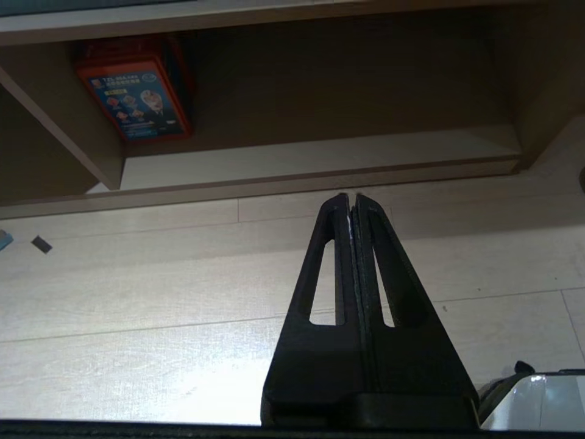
Checking the shelf at pixel column 315, row 155 against point column 191, row 49, the farther from the camera turns out to be point column 191, row 49.
Of point column 483, row 372 and point column 31, row 88, the one with the larger depth is point column 483, row 372.
A straight line from point column 149, row 203 to the shelf at pixel column 315, row 155 would be 347 mm long.
Measured from the camera, point column 237, row 31 is 893 mm away.
